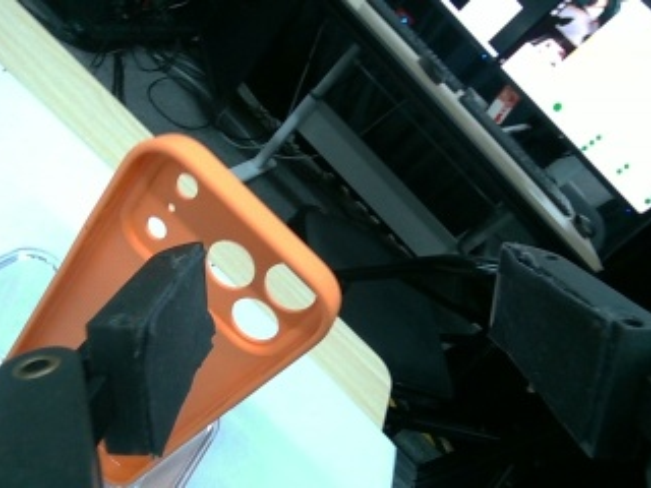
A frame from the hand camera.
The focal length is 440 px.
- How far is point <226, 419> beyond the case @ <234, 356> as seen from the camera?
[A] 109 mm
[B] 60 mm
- A
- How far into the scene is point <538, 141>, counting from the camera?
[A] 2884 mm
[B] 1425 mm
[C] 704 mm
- B
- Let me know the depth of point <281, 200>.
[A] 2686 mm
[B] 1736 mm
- B
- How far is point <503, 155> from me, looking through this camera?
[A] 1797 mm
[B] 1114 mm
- B
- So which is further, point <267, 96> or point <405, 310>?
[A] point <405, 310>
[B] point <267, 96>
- B
